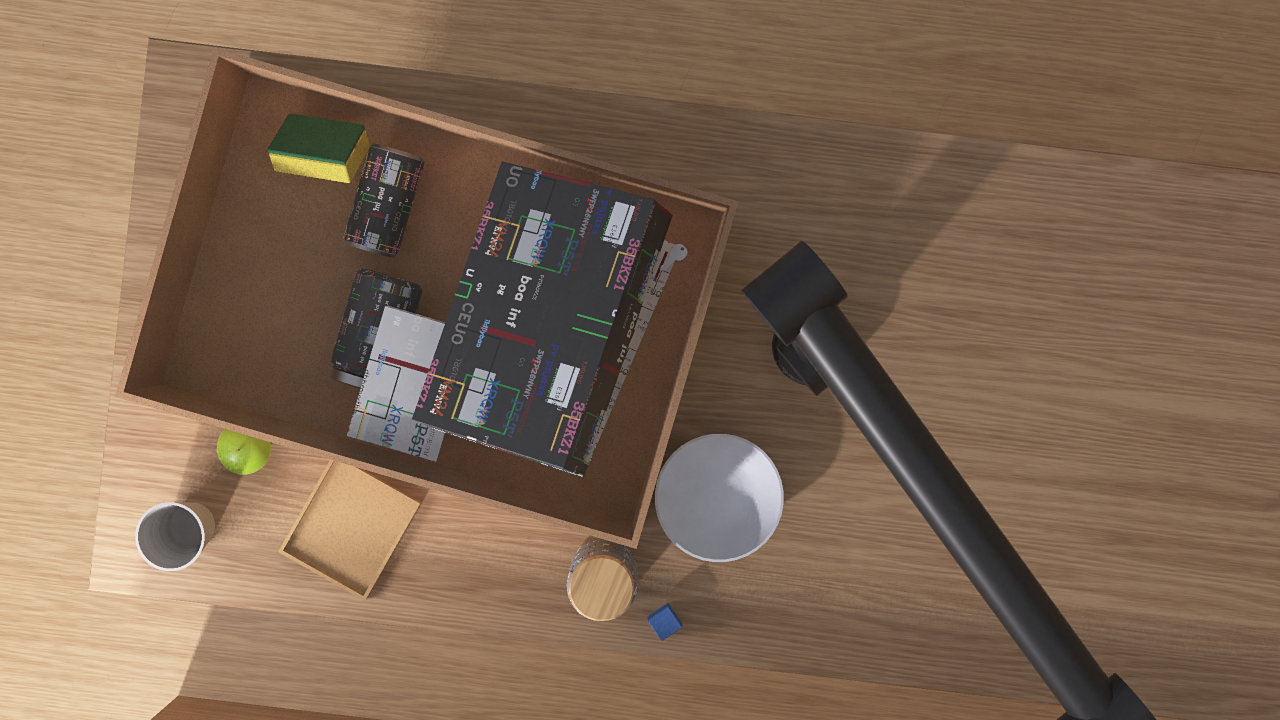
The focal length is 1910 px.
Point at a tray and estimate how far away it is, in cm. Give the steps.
Location: (349, 527)
Endpoints: (306, 502), (392, 551)
Apparent size = sqrt((392 - 306)^2 + (551 - 502)^2) = 99 px
Physical size ≈ 11.8 cm
Distance = focal length * physical size / apparent size = 1910 * 11.8 / 99 = 227.7 cm
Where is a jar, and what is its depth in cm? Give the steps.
Location: (602, 580)
Endpoints: (592, 619), (613, 542)
Apparent size = sqrt((613 - 592)^2 + (619 - 542)^2) = 80 px
Physical size ≈ 9.3 cm
Distance = focal length * physical size / apparent size = 1910 * 9.3 / 80 = 222.0 cm
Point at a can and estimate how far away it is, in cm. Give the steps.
Location: (383, 200)
Endpoints: (369, 251), (398, 150)
Apparent size = sqrt((398 - 369)^2 + (251 - 150)^2) = 105 px
Physical size ≈ 12.1 cm
Distance = focal length * physical size / apparent size = 1910 * 12.1 / 105 = 220.1 cm
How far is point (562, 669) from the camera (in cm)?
289.2
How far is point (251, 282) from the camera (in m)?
2.266
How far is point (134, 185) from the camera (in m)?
2.265
